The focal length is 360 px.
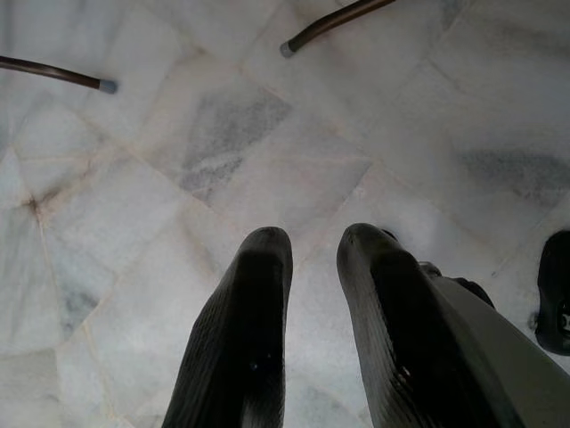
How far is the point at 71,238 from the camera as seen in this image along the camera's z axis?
2.546 feet

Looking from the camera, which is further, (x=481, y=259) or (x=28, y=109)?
(x=28, y=109)

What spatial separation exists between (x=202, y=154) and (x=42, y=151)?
1.283ft

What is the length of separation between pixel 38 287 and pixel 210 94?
1.856 feet

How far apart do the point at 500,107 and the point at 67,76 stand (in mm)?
814

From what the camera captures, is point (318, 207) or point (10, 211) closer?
point (318, 207)

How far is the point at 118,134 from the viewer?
75.6 centimetres

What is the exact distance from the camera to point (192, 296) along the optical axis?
0.72 metres

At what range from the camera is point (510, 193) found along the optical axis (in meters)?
0.60

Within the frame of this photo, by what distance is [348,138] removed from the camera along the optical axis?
2.146 ft

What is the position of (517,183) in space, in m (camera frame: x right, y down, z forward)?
(0.382, -0.050, 0.601)

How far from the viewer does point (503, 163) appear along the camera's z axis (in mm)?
605

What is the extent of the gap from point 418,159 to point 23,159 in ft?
2.77

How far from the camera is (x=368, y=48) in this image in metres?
0.65

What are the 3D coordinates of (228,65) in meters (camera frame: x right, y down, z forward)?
(-0.115, -0.288, 0.704)

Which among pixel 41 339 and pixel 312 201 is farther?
pixel 41 339

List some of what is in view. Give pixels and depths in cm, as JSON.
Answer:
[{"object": "tiled floor", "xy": [223, 134], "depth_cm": 70.4}]

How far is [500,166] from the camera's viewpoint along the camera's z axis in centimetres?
60.6
